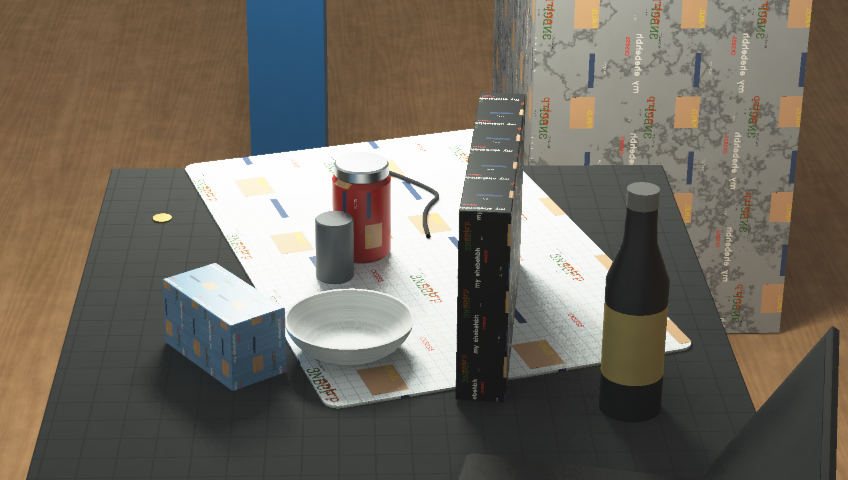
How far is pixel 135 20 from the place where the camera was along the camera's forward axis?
15.943 ft

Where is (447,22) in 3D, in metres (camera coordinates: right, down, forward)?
(0.060, -0.552, 4.866)

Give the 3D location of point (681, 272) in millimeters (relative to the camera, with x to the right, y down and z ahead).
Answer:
(285, 36, 2126)

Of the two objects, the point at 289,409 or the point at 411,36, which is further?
the point at 411,36

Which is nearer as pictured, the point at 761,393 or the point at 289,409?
the point at 289,409

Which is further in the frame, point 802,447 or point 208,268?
point 208,268

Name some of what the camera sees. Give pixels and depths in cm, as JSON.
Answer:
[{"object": "box", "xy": [225, 326], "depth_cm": 185.5}, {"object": "jar", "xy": [365, 202], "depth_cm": 209.4}]

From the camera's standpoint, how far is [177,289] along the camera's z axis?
6.288 ft

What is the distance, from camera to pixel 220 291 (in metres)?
1.913

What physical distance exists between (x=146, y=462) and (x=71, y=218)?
2.081 metres

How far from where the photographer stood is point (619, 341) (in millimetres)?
1800

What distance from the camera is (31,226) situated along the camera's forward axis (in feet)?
12.284

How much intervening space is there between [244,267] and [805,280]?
170.1cm

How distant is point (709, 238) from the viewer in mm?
3281

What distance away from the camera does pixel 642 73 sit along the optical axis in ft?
10.325

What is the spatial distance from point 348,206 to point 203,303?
0.881ft

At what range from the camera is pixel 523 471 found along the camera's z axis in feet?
5.677

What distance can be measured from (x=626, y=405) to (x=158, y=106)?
2662 mm
